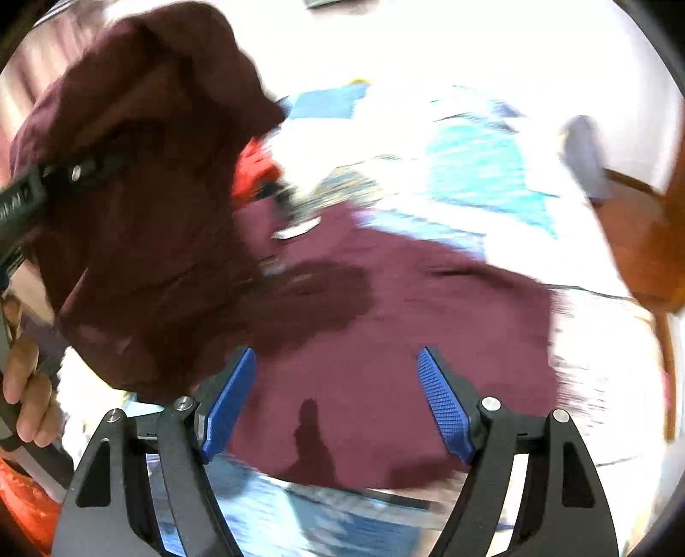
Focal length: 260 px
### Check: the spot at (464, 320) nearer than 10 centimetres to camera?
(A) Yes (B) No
B

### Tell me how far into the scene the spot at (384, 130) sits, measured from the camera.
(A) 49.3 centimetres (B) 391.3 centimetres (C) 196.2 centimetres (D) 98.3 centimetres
A

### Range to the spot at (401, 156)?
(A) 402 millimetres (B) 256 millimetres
A

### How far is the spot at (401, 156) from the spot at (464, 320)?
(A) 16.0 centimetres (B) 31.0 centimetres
B

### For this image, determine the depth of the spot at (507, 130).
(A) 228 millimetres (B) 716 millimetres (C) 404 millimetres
C

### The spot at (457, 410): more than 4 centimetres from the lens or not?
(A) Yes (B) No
A

